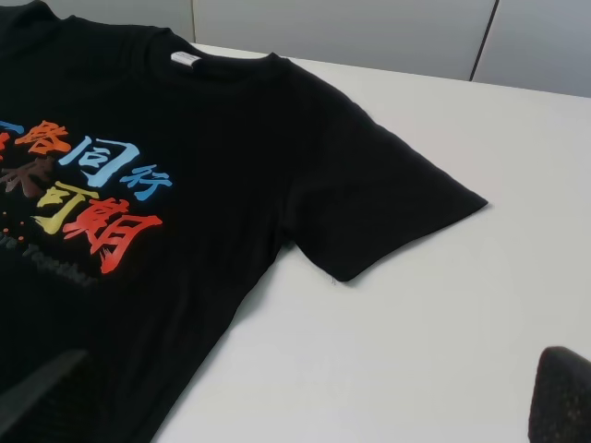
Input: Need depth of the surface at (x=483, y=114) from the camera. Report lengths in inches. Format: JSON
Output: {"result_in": 23.0}
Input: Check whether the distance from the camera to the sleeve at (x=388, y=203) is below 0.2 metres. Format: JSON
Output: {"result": false}
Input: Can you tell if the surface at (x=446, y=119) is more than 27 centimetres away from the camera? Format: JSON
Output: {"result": true}
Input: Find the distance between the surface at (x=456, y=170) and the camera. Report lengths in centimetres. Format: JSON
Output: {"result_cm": 52.7}
